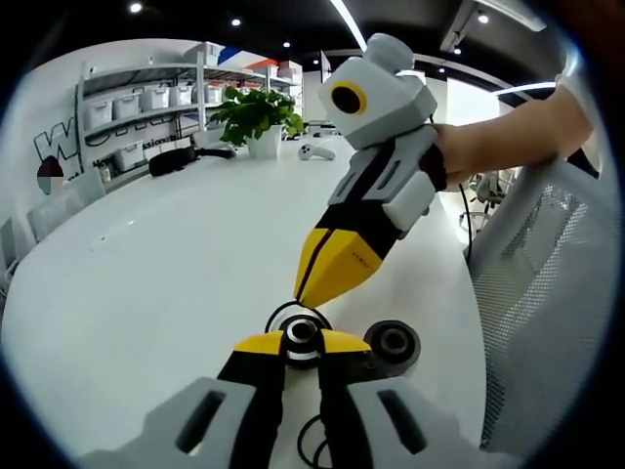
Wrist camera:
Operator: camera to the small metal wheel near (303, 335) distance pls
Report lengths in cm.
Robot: 12.3 cm, roughly.
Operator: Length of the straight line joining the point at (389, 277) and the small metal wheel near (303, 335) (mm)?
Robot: The distance is about 116 mm.
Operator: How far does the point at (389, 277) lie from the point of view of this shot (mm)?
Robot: Depth: 197 mm.
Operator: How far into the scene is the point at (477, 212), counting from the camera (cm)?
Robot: Somewhere near 210.2 cm.
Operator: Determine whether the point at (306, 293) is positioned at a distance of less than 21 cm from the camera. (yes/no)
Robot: yes
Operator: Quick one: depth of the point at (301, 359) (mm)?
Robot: I'd estimate 113 mm.
